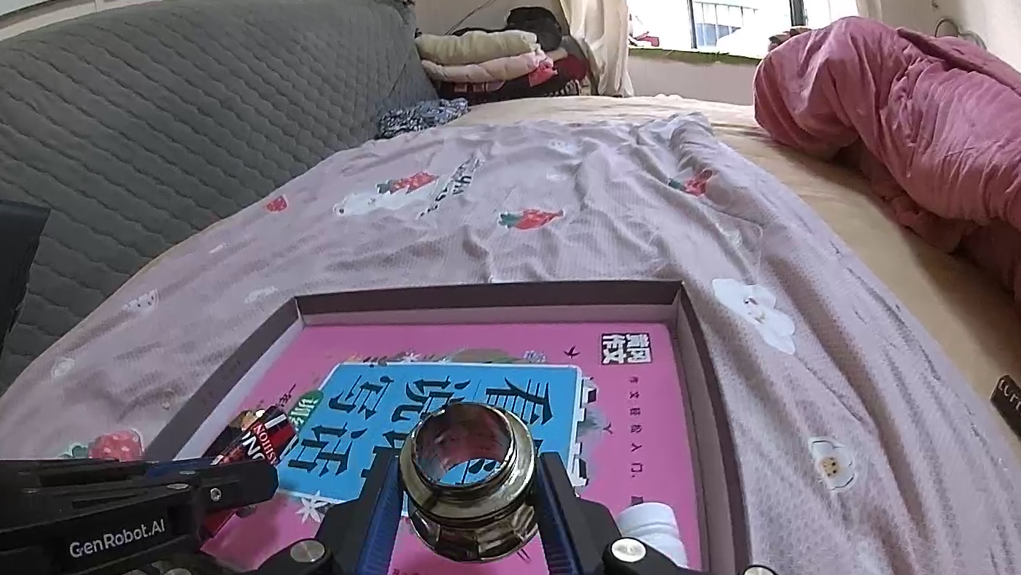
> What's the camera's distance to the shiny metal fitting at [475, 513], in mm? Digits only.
107
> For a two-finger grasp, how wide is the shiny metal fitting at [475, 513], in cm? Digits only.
3.3
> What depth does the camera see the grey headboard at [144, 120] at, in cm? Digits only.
59.9
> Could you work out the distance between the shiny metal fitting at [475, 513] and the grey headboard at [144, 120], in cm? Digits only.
92.6
